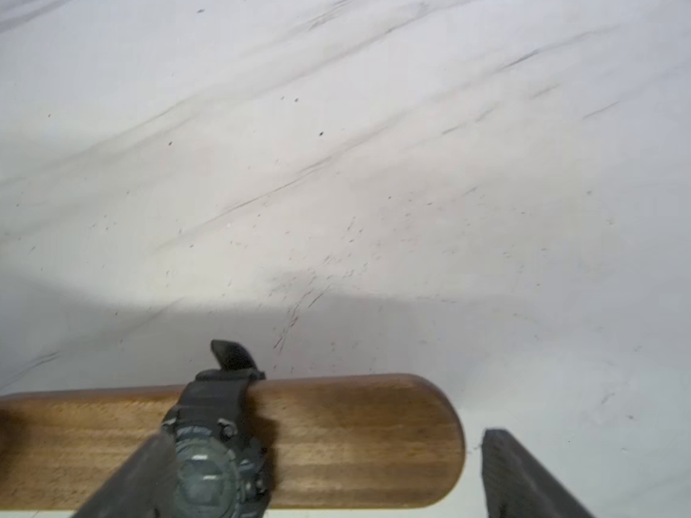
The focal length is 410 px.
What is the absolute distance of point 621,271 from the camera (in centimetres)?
27.6

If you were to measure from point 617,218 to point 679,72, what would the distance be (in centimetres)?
13.3

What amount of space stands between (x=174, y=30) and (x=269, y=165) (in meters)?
0.207

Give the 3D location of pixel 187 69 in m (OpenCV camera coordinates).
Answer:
(-0.160, -0.179, 0.388)

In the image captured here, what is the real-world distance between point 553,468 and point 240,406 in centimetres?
18.2

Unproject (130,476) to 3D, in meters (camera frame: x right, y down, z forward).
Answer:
(-0.042, 0.039, 0.080)

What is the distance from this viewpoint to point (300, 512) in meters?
0.254

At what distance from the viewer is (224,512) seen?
171 mm

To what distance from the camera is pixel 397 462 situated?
0.596ft

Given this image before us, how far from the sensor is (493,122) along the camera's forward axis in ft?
1.061

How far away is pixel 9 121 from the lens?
399mm

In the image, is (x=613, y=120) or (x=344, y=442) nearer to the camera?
(x=344, y=442)

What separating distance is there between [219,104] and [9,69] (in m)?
0.281

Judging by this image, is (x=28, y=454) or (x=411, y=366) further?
(x=411, y=366)

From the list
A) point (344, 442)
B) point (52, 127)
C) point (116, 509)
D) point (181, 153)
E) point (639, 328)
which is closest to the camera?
point (116, 509)

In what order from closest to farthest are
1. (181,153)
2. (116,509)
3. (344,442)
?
(116,509) → (344,442) → (181,153)

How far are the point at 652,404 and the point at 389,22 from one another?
33.9cm

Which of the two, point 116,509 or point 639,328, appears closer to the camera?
point 116,509

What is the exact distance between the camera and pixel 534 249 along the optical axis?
0.942 ft

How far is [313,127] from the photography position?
344 millimetres

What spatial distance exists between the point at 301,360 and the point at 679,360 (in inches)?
9.00

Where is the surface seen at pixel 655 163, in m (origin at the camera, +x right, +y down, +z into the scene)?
(0.218, -0.064, 0.296)

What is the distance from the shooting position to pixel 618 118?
0.311m
